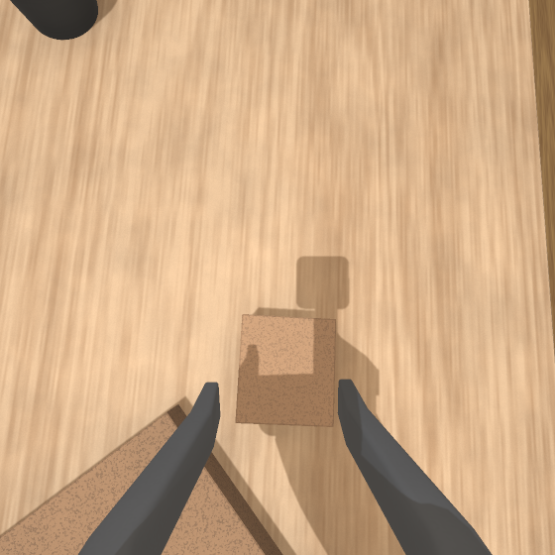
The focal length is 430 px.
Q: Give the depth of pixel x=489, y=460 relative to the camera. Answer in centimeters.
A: ~32.6 centimeters
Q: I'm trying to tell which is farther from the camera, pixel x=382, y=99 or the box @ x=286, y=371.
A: pixel x=382, y=99
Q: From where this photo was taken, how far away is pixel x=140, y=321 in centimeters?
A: ~32.8 centimeters
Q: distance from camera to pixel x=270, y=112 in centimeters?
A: ~36.7 centimeters
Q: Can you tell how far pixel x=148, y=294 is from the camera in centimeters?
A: ~33.2 centimeters
